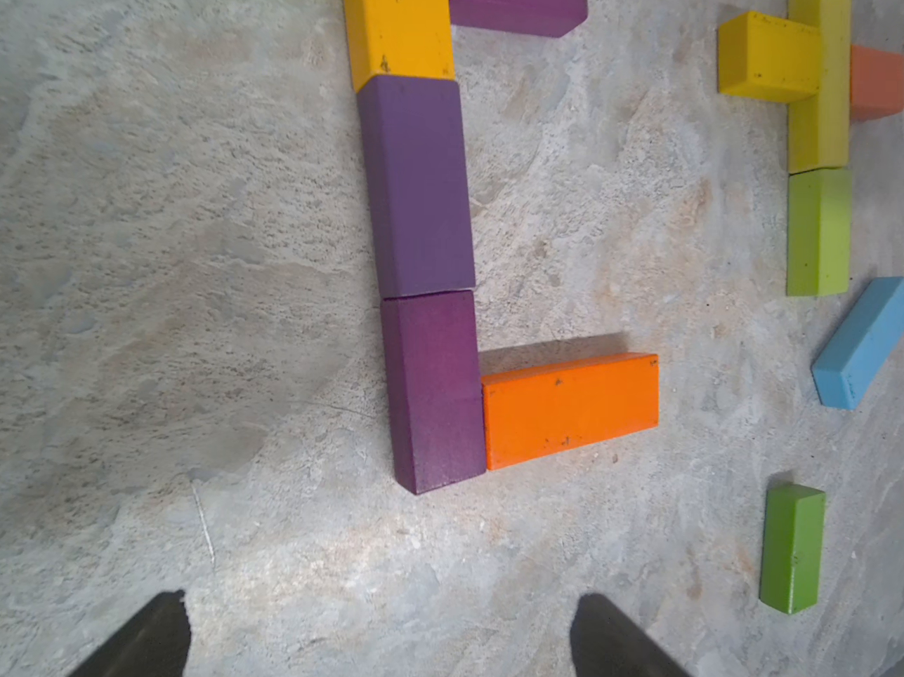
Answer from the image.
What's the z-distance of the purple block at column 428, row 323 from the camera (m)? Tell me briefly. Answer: 0.144 m, roughly.
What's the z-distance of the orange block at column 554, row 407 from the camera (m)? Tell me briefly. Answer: 0.168 m, roughly.
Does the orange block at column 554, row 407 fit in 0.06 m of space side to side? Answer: yes
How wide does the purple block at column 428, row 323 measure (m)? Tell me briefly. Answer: Around 0.030 m, I'd say.
